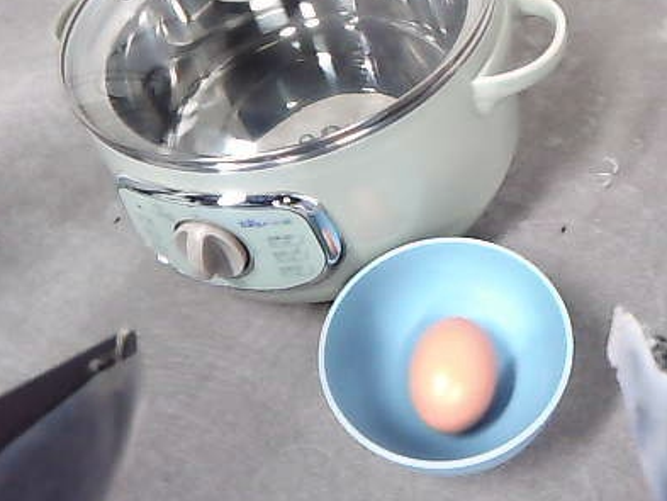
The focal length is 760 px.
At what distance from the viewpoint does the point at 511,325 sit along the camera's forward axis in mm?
398

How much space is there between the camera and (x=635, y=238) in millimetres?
433

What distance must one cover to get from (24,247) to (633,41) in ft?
1.47

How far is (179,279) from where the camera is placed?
1.627ft

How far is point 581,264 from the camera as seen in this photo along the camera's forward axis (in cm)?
43.3

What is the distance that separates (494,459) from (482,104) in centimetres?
16.8

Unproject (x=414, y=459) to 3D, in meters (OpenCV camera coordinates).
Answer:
(0.035, 0.089, 0.333)

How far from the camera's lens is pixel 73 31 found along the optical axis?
0.44 meters

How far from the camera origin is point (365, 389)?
1.270 ft

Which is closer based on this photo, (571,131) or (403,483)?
(403,483)

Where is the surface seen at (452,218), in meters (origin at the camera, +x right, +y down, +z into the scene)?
(0.064, -0.017, 0.411)

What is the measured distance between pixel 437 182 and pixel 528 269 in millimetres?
63

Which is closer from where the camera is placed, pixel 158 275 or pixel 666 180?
pixel 666 180

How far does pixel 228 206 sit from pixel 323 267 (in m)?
0.06

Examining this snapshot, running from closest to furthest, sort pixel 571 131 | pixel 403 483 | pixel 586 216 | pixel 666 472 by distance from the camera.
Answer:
pixel 666 472
pixel 403 483
pixel 586 216
pixel 571 131

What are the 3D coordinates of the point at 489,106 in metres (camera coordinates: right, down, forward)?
(0.078, -0.073, 0.377)

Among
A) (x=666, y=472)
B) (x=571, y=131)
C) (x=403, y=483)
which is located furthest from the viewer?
(x=571, y=131)

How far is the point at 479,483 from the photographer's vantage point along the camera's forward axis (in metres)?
0.38

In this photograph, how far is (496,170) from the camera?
16.75 inches

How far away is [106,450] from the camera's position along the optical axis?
9.2cm

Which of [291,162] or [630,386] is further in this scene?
[291,162]

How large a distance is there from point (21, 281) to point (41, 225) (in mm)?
47

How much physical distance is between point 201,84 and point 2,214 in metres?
0.18
